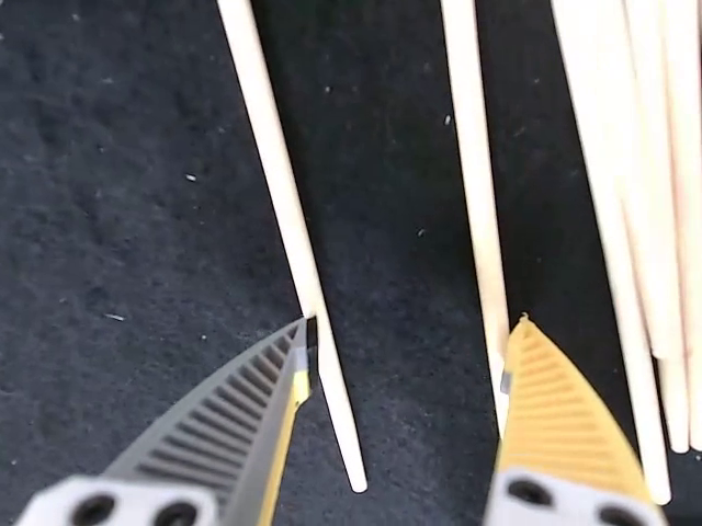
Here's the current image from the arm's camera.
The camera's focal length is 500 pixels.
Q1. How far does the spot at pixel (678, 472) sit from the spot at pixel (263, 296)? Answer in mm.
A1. 123 mm

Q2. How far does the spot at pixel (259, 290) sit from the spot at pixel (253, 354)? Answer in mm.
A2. 20 mm

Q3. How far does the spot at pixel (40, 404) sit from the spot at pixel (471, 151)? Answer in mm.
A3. 133 mm

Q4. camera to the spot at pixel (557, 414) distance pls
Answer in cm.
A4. I'd estimate 8.9 cm.

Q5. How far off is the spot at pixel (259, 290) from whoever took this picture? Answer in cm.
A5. It's 12.2 cm away.

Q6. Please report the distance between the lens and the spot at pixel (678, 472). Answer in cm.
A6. 13.7 cm from the camera.

